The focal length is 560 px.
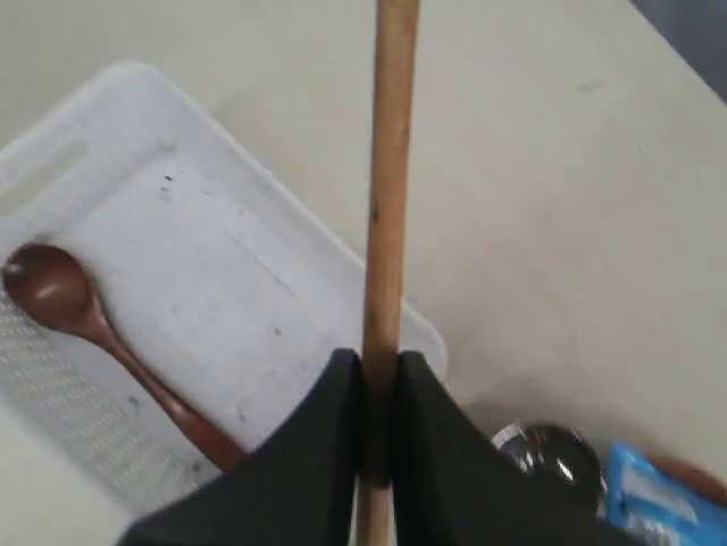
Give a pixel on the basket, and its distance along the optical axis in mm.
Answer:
[68, 135], 283 mm

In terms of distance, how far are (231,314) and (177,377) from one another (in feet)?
0.152

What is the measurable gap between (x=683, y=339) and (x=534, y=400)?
0.118 metres

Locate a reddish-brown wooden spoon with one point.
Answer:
(80,323)

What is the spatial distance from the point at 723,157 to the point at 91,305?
440mm

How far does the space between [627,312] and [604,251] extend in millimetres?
43

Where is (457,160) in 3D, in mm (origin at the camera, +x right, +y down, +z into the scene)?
(64, -61, 377)

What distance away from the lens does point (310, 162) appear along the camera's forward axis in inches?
14.09

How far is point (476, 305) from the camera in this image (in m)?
0.364

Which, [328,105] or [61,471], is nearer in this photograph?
[61,471]

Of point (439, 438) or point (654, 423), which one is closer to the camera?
point (439, 438)

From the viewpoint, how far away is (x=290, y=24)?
1.214 feet

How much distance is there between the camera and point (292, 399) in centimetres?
33.5

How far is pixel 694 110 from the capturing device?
0.419 metres

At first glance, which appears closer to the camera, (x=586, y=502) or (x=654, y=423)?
(x=586, y=502)

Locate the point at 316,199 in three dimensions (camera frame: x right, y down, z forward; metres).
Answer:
(-0.029, -0.033, 0.355)

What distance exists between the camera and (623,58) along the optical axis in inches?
16.41

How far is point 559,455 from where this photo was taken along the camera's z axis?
0.311 m

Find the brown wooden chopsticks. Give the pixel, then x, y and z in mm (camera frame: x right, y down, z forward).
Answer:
[386, 193], at (4, -10, 98)

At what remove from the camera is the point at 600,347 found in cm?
37.4
